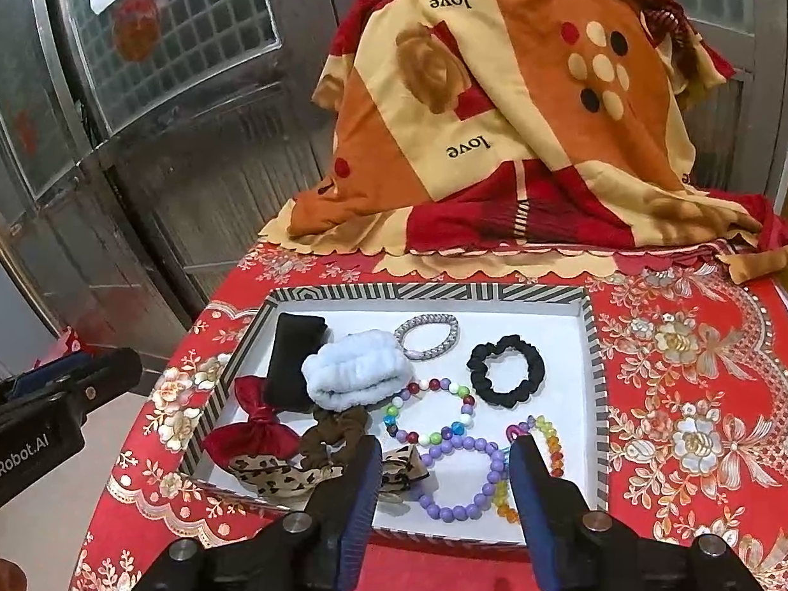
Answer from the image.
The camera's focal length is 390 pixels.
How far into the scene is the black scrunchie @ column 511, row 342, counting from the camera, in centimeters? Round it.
Looks like 34 centimeters.
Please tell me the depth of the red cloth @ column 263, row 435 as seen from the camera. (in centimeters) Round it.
Somewhere near 30 centimeters.
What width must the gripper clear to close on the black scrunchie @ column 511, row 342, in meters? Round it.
It's about 0.06 meters across.
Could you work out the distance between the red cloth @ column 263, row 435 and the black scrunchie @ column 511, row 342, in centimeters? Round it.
They're about 23 centimeters apart.
